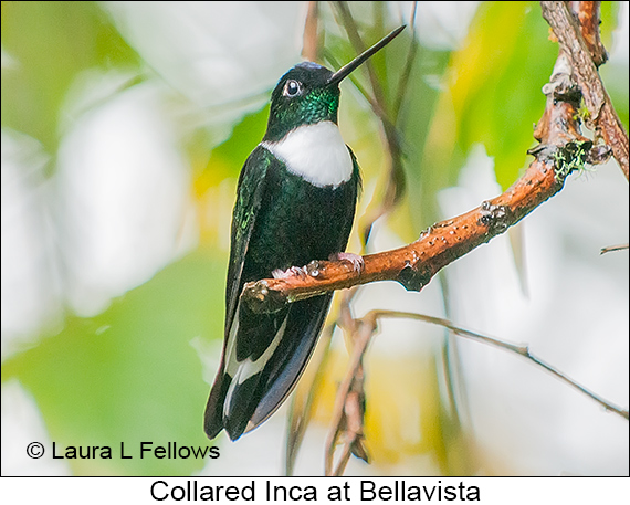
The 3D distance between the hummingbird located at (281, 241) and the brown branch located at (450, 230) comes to 50 mm.
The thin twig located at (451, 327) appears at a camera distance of 277 mm.
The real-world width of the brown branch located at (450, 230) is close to 11 mm.
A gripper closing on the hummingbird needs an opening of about 40 mm.
